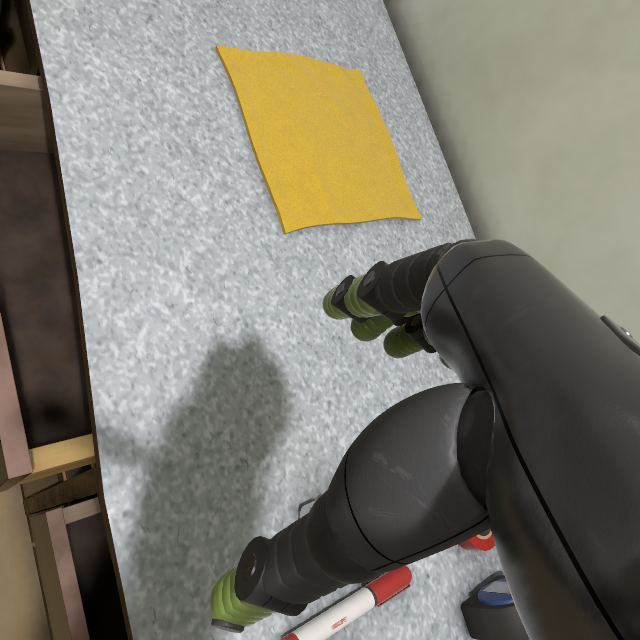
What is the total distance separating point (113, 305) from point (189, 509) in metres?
0.17

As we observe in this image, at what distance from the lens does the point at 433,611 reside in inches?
19.43

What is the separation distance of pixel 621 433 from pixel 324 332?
0.46 metres

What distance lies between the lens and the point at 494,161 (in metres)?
0.73

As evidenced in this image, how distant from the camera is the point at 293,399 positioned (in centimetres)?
48.2

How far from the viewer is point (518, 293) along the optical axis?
10.9 centimetres

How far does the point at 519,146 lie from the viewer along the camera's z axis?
0.70 m

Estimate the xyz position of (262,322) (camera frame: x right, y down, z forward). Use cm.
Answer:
(-5.4, 0.2, 49.0)

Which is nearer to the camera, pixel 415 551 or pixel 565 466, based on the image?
pixel 565 466

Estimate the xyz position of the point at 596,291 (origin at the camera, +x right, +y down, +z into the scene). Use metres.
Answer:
(0.345, -0.036, 0.650)

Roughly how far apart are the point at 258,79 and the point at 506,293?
56.3cm

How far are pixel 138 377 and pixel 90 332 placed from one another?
5.0 centimetres

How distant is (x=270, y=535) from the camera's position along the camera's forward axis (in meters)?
0.43

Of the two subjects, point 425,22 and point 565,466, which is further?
point 425,22

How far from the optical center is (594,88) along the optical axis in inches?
24.47

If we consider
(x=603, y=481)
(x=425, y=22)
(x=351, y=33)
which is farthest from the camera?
(x=425, y=22)

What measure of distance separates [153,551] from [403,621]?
243 millimetres

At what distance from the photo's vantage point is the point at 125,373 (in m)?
0.40

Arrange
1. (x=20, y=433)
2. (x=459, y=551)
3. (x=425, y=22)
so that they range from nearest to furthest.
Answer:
1. (x=20, y=433)
2. (x=459, y=551)
3. (x=425, y=22)

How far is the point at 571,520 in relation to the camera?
7.1 cm

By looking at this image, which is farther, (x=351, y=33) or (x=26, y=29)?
(x=351, y=33)

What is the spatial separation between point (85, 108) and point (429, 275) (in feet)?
1.40

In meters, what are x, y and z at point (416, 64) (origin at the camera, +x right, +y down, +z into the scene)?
(0.151, -0.399, 0.813)
